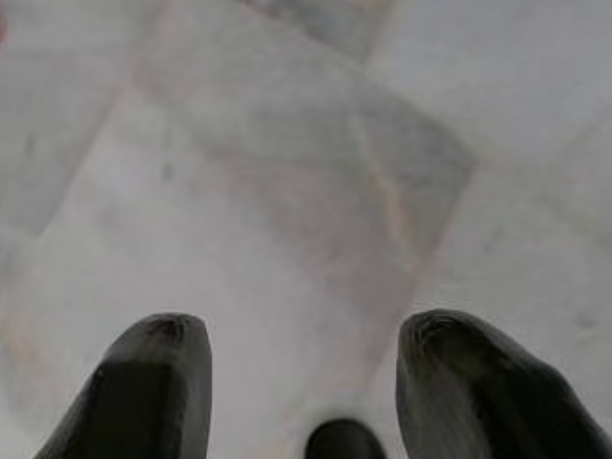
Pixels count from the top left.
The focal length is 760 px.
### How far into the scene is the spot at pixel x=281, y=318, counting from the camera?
26.0 in

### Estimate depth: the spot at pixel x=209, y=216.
27.1 in

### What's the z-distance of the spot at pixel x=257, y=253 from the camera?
26.6 in

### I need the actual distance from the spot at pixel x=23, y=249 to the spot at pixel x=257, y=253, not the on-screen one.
9.1 in

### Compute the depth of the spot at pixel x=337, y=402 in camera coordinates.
25.2 in

